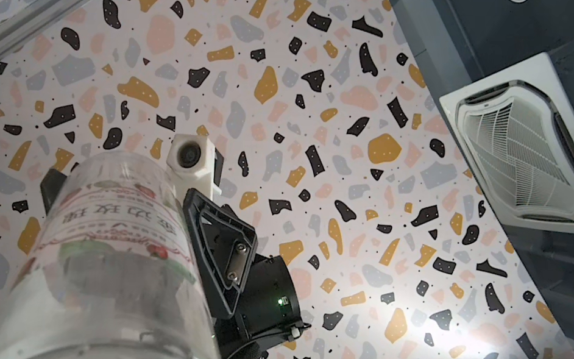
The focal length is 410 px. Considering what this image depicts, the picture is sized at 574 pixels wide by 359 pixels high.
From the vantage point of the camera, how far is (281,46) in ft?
2.524

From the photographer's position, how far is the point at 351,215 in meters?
0.799

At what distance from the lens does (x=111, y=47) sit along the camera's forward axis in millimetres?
703

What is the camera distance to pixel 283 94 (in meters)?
0.771

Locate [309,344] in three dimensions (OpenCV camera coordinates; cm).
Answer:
(4.0, 29.8, 77.6)

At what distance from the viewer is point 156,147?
0.720m

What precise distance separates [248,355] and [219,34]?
554 mm

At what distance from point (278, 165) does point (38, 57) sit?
0.454 m

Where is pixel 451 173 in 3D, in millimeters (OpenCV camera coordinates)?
(307, -5, 840)

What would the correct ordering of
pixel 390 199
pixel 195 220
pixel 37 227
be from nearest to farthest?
pixel 195 220 < pixel 37 227 < pixel 390 199

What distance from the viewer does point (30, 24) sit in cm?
65.7

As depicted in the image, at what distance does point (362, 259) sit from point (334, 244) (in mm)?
61

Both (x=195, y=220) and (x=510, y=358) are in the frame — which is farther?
(x=510, y=358)

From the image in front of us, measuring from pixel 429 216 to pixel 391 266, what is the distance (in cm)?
11.6

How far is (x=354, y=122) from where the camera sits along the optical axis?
31.52 inches

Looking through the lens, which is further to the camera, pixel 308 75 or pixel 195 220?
pixel 308 75

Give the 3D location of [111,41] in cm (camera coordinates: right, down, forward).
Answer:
(-30.8, -22.1, 70.2)

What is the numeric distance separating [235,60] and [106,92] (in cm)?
23.4

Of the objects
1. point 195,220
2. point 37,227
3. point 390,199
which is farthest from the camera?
point 390,199

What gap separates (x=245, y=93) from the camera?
0.756 metres

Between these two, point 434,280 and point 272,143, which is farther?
point 434,280

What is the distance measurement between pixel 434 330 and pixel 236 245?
2.244 ft

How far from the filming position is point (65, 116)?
2.252 feet
